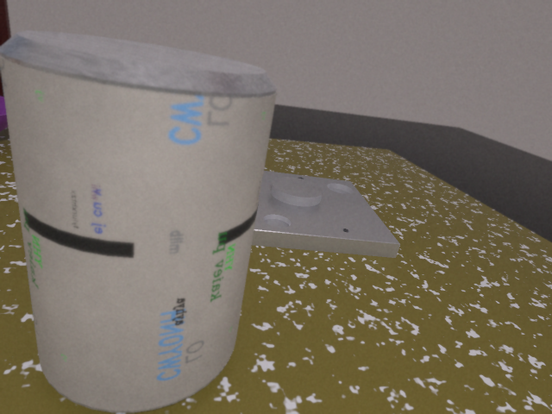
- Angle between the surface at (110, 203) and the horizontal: 90 deg
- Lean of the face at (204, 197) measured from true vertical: 0 deg
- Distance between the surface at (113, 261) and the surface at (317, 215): 18 centimeters
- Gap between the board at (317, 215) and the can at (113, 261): 6 centimeters
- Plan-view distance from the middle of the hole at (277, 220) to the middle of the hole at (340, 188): 10 centimeters
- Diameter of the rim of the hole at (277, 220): 2 centimeters
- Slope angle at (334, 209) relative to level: 0 deg
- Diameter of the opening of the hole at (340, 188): 2 centimeters
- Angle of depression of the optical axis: 24 deg
